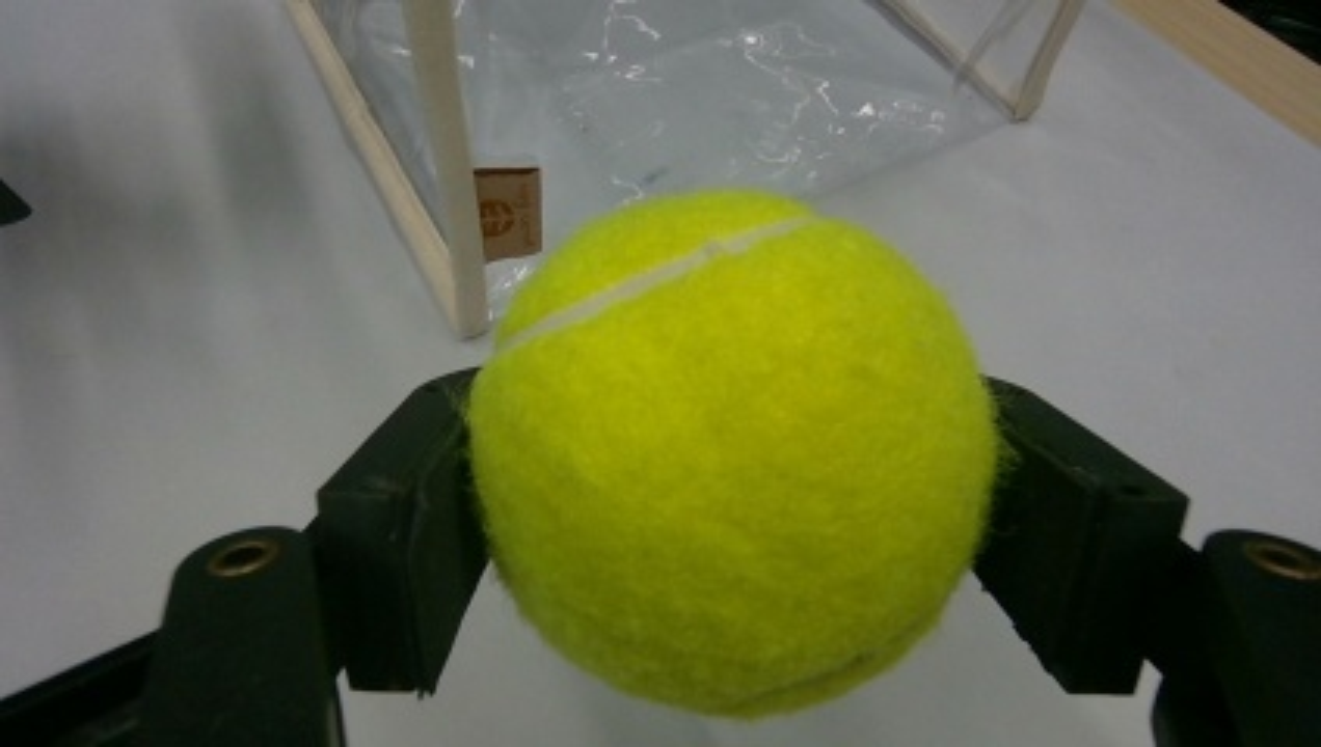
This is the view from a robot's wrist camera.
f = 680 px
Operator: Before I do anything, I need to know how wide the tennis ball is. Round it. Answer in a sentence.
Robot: The tennis ball measures 0.06 metres across.
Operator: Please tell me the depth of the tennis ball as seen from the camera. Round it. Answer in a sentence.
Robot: The tennis ball sits 0.06 metres from the camera.
